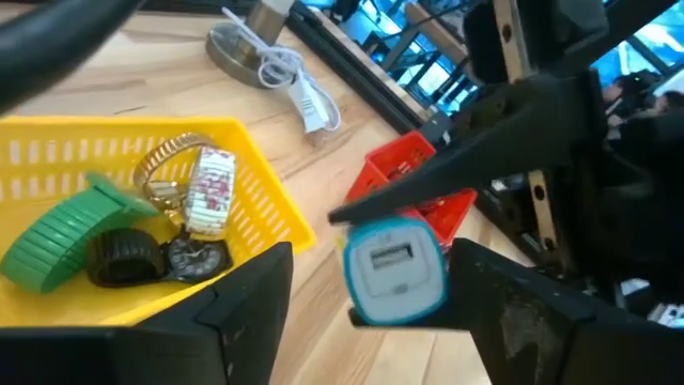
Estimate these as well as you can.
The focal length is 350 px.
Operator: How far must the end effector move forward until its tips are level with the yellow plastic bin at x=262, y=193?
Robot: 12.9 cm.
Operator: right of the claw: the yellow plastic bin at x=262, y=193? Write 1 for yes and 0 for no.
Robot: 0
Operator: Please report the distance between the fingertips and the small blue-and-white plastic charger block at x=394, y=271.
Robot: 0.9 cm.
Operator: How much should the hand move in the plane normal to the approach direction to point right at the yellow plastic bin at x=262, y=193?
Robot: 6.7 cm to the left; 2.4 cm down.
